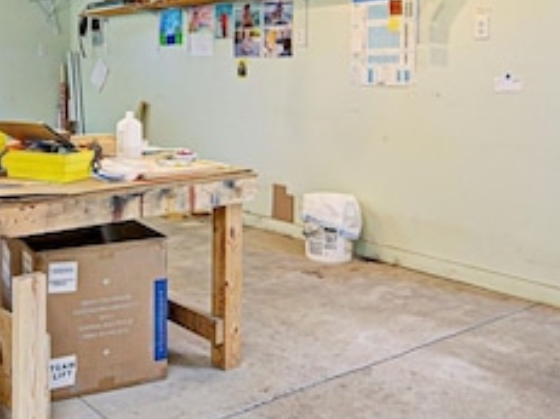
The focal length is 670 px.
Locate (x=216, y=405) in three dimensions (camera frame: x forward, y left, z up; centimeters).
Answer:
(249, 25, -68)

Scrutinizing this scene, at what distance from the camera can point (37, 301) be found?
6.71 ft

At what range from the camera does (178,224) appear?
531 centimetres

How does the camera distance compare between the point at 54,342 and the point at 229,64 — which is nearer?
the point at 54,342

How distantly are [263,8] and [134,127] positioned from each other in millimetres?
2434

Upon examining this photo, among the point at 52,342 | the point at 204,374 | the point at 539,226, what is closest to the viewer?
the point at 52,342

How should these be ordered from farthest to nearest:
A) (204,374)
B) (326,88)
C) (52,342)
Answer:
(326,88), (204,374), (52,342)

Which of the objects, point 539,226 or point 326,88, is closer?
point 539,226

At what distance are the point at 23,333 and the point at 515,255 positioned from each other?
283 cm

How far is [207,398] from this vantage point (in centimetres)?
253

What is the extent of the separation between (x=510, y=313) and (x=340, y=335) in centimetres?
97

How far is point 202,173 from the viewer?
2.60m

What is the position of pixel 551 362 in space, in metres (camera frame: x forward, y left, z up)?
(3.19, -1.03, -0.58)

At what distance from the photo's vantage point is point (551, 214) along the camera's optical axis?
390cm

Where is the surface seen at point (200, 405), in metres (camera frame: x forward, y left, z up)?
(2.47, 0.31, -0.68)

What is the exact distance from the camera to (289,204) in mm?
4995

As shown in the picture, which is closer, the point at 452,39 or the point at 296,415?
the point at 296,415

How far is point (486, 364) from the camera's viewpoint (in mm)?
3095

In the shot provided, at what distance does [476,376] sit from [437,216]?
147 centimetres

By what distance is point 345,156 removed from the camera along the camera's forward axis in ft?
15.2

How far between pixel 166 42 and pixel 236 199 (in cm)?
352

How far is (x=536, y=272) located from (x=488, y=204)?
41 centimetres

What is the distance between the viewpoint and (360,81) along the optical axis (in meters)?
4.47
